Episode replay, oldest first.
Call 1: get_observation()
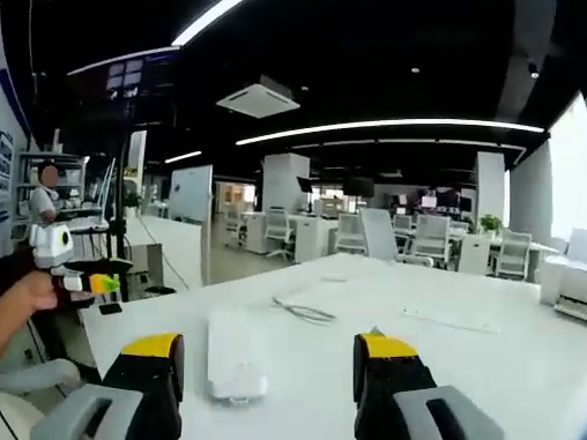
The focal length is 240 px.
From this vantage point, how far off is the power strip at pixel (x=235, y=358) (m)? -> 0.28
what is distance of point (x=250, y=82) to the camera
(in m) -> 2.75
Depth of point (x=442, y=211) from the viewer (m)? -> 4.92
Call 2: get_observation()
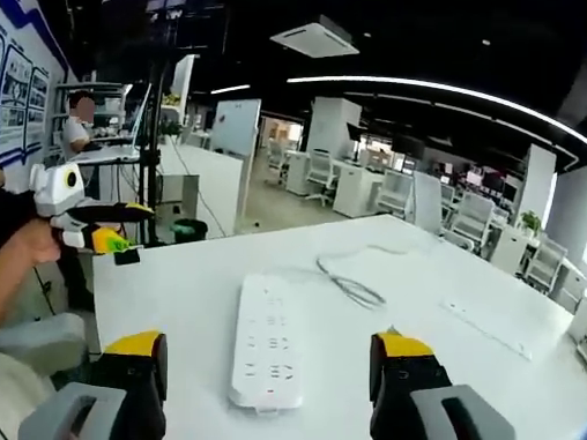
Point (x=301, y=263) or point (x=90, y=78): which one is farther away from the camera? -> point (x=90, y=78)
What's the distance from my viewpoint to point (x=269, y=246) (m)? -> 0.56
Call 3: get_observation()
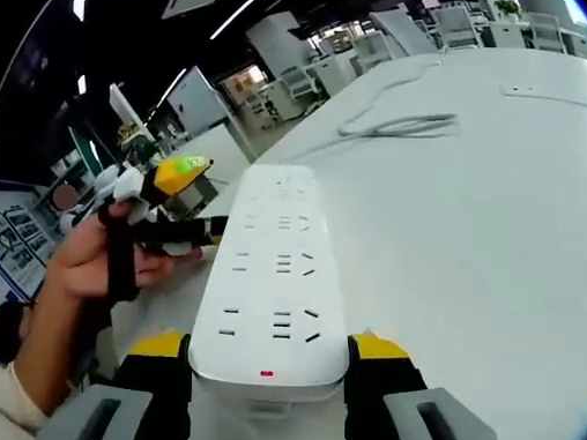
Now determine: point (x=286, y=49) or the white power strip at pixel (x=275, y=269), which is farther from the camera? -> point (x=286, y=49)
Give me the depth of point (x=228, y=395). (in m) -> 0.08
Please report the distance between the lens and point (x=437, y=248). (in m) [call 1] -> 2.67
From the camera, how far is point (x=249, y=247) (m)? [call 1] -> 4.72
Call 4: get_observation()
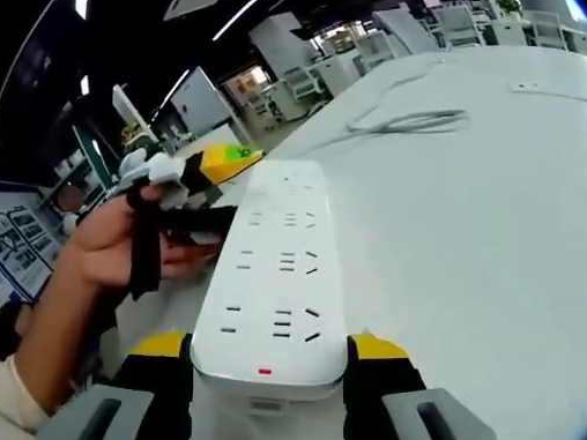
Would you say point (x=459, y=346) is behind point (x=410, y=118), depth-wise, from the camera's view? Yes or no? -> No.
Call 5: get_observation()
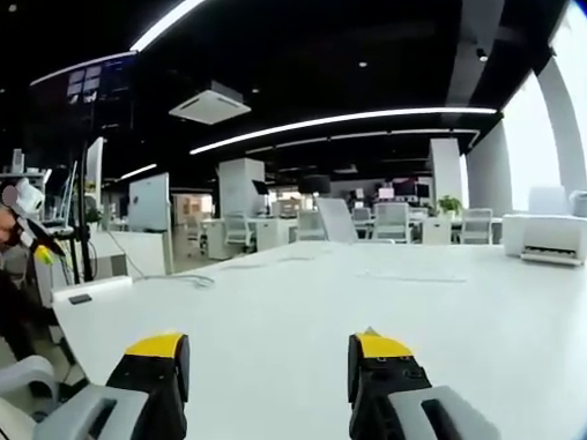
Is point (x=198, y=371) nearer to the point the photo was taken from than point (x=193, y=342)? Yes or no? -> Yes.
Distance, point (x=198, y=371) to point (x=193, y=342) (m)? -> 0.07
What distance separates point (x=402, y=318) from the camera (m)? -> 0.34
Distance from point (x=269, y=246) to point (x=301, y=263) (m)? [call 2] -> 0.09
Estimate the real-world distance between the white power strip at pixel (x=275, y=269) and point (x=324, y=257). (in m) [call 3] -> 0.03
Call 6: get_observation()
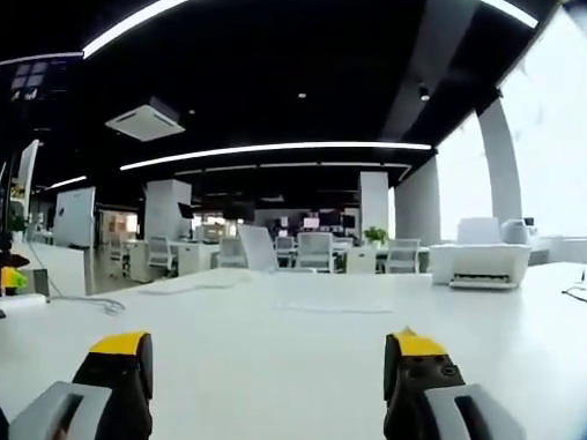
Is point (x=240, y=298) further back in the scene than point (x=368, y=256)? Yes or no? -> No.
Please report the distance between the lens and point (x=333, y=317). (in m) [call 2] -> 0.37
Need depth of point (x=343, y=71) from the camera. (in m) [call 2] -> 4.04
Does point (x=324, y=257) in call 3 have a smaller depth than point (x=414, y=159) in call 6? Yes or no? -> Yes.
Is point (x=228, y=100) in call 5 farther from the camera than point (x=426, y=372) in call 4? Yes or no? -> Yes.
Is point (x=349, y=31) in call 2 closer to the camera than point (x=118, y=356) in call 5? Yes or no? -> No.
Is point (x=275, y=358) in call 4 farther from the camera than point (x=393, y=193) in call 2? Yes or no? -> No.
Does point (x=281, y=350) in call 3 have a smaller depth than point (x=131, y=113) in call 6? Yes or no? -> Yes.
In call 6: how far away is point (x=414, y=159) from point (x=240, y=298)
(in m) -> 5.32
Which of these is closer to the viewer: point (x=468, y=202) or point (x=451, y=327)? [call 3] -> point (x=451, y=327)
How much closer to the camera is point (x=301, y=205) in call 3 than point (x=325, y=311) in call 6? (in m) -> 0.36
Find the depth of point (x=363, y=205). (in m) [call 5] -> 5.13
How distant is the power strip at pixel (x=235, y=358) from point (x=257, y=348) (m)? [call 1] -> 0.09
